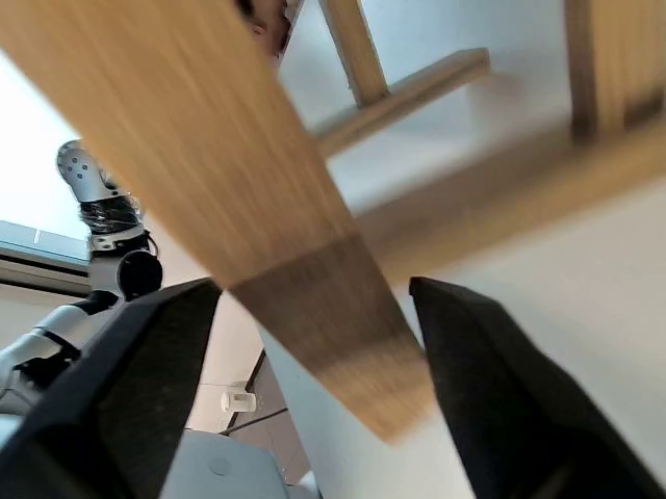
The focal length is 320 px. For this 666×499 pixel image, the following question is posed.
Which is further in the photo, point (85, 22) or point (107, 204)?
point (107, 204)

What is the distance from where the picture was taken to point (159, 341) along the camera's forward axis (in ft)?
0.222

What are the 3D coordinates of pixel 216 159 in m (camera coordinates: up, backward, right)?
(0.024, -0.070, -0.024)

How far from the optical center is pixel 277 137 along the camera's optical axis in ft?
0.231

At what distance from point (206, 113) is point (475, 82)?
282 millimetres

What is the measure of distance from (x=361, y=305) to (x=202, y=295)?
1.71 inches

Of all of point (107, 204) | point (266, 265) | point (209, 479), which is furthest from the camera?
point (107, 204)

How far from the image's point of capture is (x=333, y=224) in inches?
3.11

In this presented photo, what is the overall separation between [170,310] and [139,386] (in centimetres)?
1.7

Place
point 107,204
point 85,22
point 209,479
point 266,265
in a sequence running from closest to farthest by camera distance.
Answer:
point 85,22
point 266,265
point 209,479
point 107,204

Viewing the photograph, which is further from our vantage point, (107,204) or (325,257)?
(107,204)

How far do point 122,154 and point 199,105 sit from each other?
0.064 ft

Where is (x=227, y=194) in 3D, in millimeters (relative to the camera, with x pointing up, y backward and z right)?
(17, -73, -23)

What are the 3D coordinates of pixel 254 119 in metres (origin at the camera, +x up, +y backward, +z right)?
(0.032, -0.067, -0.016)

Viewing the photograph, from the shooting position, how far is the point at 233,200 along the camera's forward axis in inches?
2.91

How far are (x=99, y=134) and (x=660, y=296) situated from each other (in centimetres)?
22.8

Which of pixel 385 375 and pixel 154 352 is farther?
pixel 385 375

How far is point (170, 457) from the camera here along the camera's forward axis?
0.236ft

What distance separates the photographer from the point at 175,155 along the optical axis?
68mm

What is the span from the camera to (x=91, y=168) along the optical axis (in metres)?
0.345

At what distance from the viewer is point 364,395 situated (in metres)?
0.109

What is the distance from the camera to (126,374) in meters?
0.058

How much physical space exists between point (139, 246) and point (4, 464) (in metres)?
0.420
